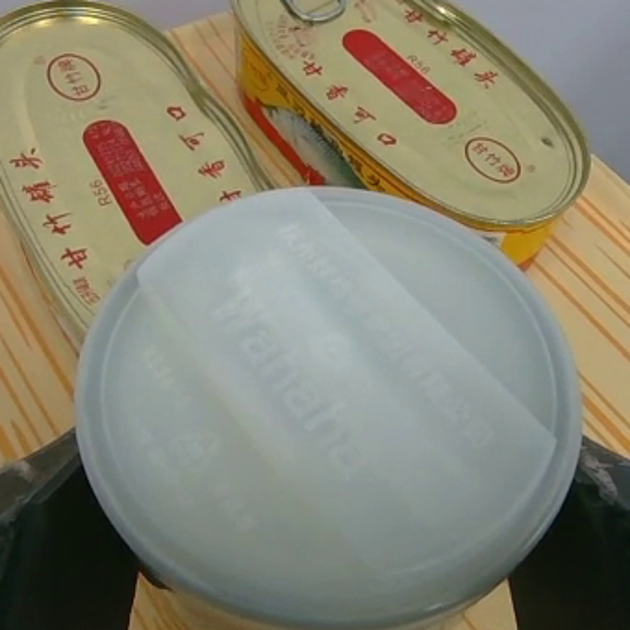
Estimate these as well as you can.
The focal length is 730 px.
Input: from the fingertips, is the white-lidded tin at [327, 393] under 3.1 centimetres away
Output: nope
